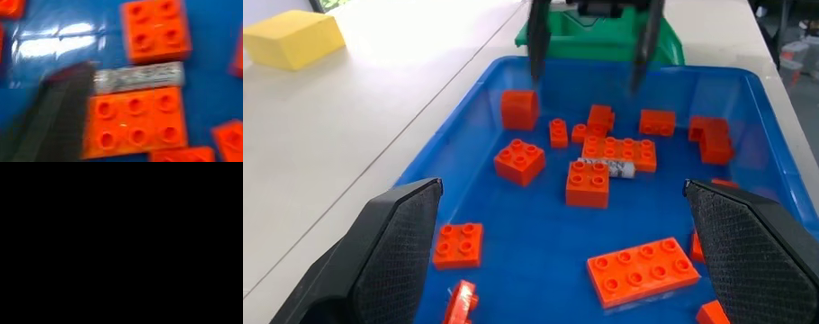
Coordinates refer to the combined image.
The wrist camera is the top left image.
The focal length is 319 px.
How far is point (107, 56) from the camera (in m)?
0.178
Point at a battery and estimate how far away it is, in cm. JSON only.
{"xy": [139, 76], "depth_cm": 16.3}
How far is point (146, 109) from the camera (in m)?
0.157
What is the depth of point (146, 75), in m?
0.163
